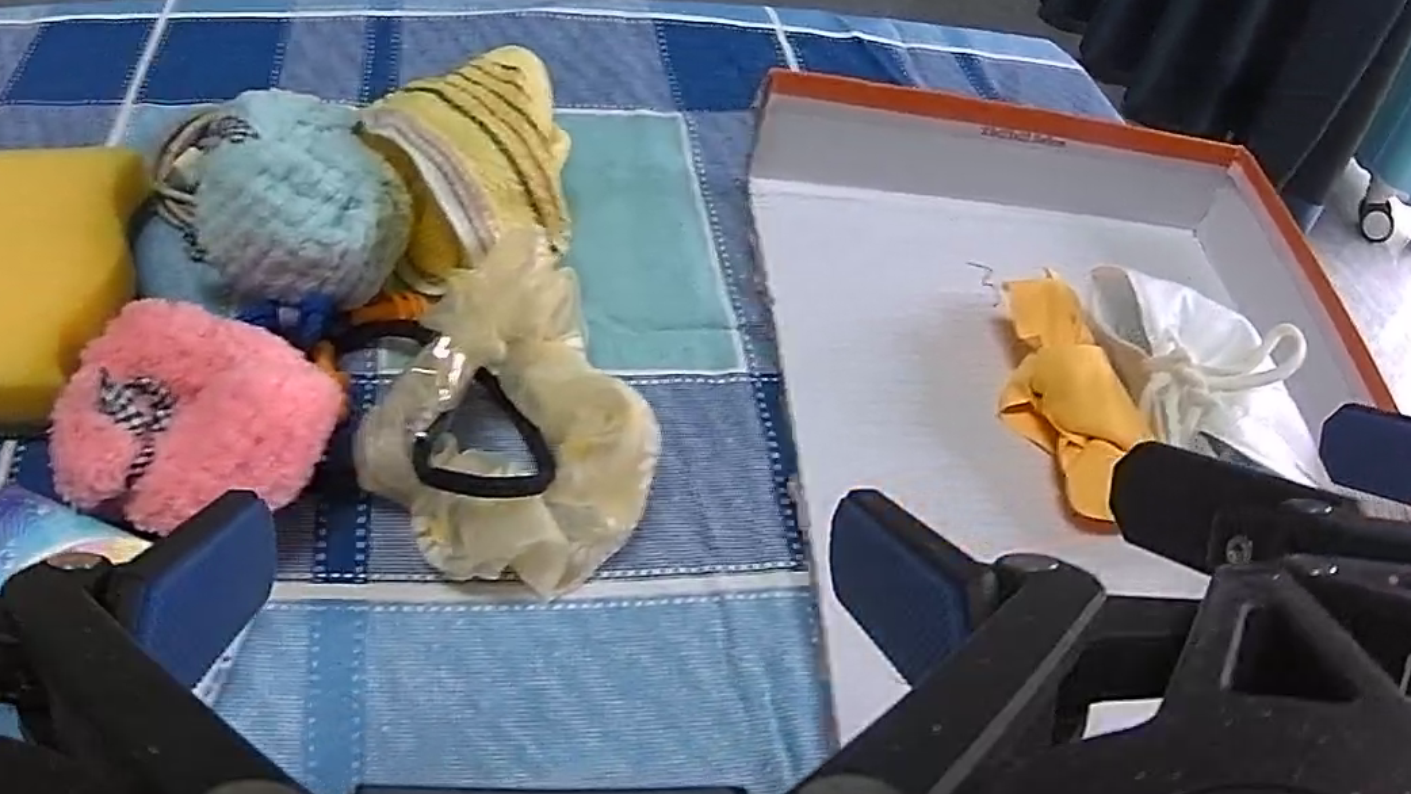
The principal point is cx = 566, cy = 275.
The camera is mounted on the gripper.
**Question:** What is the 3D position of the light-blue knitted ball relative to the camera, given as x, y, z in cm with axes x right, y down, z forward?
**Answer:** [-6.8, -1.7, 26.0]

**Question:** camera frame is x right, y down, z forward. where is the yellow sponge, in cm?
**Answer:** [-15.1, -0.1, 26.2]

